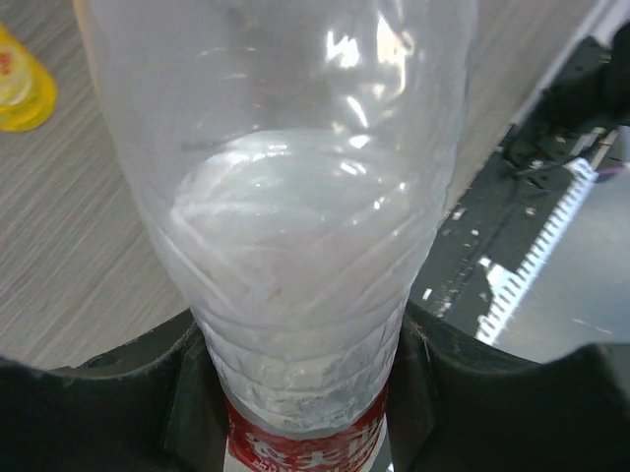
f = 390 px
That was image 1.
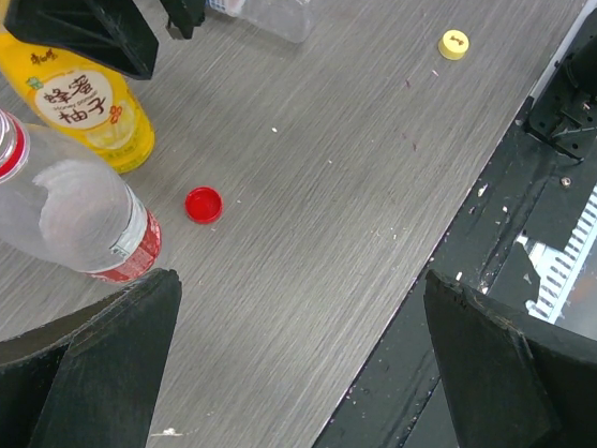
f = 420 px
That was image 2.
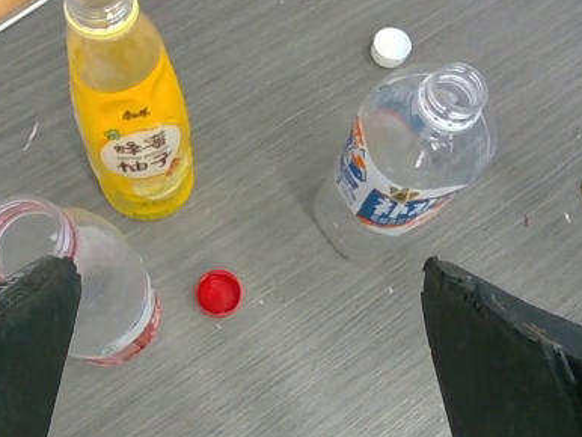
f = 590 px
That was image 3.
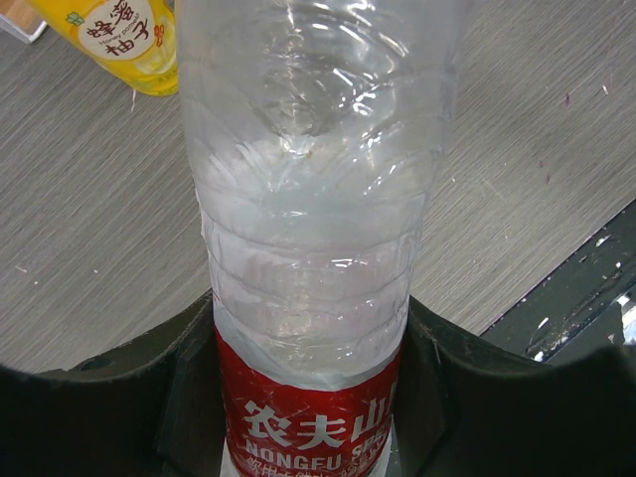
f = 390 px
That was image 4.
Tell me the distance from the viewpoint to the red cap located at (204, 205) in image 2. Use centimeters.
approximately 37.5 cm
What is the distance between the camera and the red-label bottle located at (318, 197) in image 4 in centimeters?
approximately 7.7 cm
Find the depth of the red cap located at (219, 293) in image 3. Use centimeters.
approximately 41.5 cm
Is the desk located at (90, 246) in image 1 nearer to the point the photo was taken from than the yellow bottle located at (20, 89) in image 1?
nope
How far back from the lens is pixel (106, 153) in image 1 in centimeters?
approximately 34.0 cm
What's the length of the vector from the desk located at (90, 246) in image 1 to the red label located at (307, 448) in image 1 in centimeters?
approximately 33.0 cm
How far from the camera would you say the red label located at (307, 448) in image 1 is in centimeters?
approximately 7.0 cm
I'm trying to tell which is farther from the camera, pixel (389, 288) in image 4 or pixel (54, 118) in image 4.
pixel (54, 118) in image 4
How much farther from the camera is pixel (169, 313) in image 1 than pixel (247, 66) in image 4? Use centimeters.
27.1 cm
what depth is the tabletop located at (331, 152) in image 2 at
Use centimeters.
approximately 40.5 cm
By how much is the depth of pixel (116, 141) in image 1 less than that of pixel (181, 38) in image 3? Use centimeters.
14.0 cm
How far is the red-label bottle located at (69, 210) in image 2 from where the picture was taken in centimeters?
approximately 19.5 cm
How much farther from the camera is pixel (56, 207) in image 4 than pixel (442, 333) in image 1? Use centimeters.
25.5 cm
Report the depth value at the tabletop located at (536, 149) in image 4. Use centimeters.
approximately 35.1 cm
